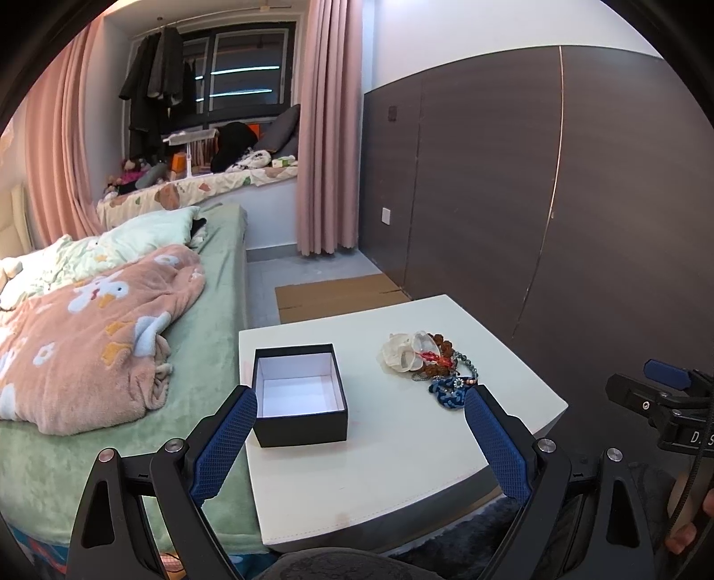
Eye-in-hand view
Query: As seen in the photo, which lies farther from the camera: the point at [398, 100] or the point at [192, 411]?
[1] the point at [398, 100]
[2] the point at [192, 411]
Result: [1]
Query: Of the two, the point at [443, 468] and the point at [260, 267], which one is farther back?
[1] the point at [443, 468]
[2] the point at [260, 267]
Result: [2]
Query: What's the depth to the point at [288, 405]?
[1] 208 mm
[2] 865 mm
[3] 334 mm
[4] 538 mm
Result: [3]
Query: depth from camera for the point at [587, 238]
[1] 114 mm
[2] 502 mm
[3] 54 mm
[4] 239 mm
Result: [2]
